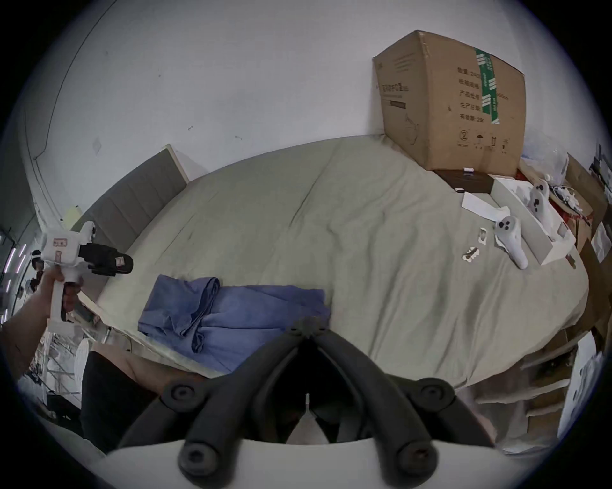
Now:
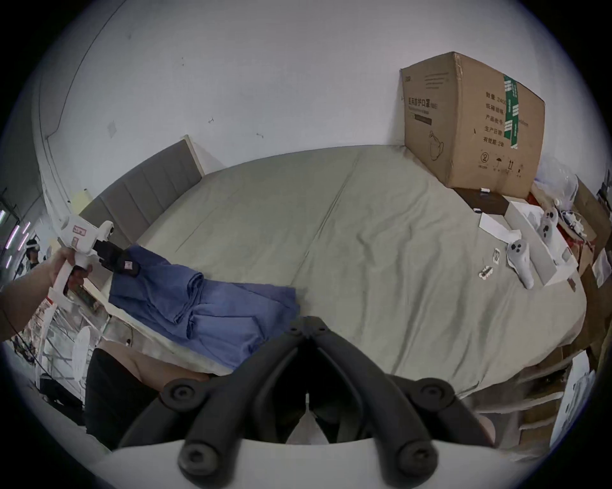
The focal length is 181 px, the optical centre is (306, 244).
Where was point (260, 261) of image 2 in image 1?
[233, 259]
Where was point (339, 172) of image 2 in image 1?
[315, 165]
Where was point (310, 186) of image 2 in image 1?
[285, 182]
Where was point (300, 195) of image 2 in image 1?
[274, 192]
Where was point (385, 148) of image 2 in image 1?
[364, 138]
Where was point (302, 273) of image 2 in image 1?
[270, 268]
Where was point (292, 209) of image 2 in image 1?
[265, 206]
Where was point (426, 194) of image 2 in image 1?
[402, 179]
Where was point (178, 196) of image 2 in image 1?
[163, 205]
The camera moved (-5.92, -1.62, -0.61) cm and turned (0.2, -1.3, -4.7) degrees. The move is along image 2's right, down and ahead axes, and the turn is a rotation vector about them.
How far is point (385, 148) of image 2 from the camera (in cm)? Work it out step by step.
Match in image 1: (364, 138)
Lens distortion: too large to triangulate
Depth by eye ≈ 88.3 cm
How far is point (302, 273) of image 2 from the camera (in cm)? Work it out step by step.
Match in image 1: (270, 268)
Lens distortion: small
Without the rotation = (270, 268) rotated by (-0.2, 1.3, 4.7) degrees = (272, 266)
Parallax in x = 272 − 302 = -30 px
Pixels from centre = 272 − 306 = -34 px
Depth = (focal length × move right − pixels from centre × move ahead) ÷ parallax = (181 × (-5.92) − (-34) × (-0.61)) ÷ (-30) = (-1071.52 − 20.74) ÷ (-30) = -1092.26 ÷ (-30) = 36.4 cm
